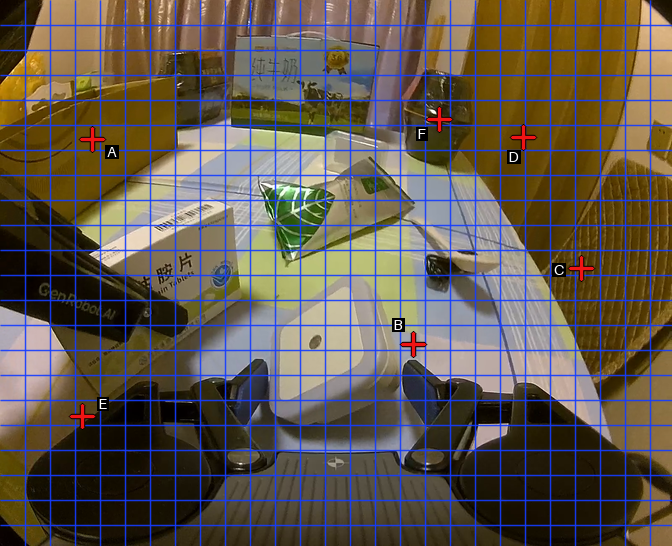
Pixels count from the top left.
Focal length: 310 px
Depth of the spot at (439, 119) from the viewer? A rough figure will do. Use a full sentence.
From the viewpoint of this photo, the spot at (439, 119) is 453 mm away.
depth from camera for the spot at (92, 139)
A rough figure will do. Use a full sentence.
The camera sees the spot at (92, 139) at a depth of 253 mm.
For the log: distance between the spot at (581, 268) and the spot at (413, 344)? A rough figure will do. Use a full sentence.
As the crow flies, the spot at (581, 268) to the spot at (413, 344) is 722 mm.
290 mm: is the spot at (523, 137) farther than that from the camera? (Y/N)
Y.
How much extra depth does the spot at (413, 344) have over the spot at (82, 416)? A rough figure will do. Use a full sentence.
The spot at (413, 344) sits deeper in the scene than the spot at (82, 416), by 82 mm.
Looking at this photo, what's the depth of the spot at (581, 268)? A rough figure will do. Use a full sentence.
The estimated depth of the spot at (581, 268) from the camera is 625 mm.
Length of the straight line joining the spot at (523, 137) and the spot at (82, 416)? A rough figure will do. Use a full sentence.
A string stretched from the spot at (523, 137) to the spot at (82, 416) would measure 915 mm.
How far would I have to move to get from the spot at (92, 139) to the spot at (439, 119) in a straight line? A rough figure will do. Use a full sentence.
A straight line from the spot at (92, 139) to the spot at (439, 119) would be 513 mm long.
